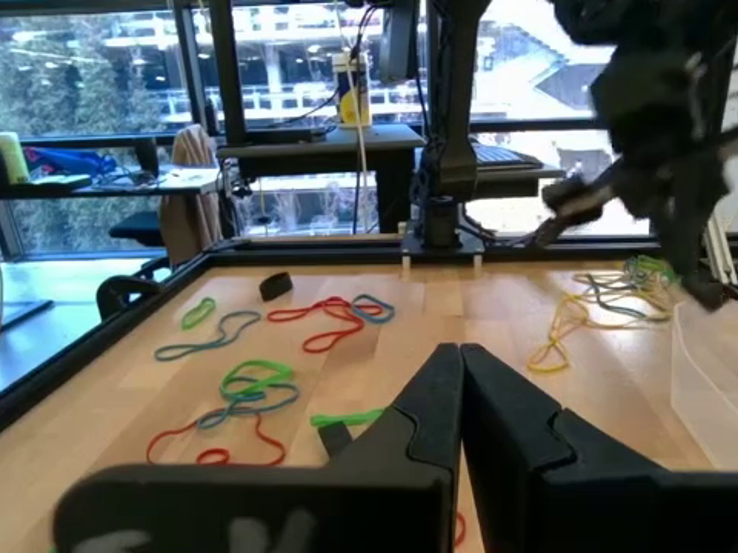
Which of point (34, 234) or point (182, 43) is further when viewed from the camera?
point (34, 234)

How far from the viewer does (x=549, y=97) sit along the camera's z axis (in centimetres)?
234.6

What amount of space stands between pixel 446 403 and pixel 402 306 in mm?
532

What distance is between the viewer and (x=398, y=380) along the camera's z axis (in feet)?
1.471

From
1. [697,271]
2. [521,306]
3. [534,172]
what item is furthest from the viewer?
[534,172]

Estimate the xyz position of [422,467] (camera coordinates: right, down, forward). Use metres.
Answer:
(0.006, 0.022, 0.057)

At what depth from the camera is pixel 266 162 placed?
3.949 feet

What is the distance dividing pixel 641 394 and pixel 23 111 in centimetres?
343.3

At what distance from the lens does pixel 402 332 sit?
537 mm

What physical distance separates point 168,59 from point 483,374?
3.129m

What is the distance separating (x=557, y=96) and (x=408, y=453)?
102.72 inches

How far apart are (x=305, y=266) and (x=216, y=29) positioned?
0.685 meters

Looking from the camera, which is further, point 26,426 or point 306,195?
point 306,195

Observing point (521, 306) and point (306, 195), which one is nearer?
point (521, 306)

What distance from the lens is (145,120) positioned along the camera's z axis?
2.864 meters

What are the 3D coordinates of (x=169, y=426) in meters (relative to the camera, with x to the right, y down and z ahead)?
(-0.157, 0.119, 0.405)

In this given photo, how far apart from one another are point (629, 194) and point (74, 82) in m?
3.219

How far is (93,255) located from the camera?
10.329ft

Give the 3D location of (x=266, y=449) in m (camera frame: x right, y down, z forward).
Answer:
(-0.074, 0.127, 0.369)

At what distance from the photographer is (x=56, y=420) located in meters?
0.422

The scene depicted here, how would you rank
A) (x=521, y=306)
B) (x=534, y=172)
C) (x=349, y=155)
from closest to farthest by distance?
(x=521, y=306) → (x=534, y=172) → (x=349, y=155)

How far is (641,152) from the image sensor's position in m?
0.336

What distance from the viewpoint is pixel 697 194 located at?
1.036 ft
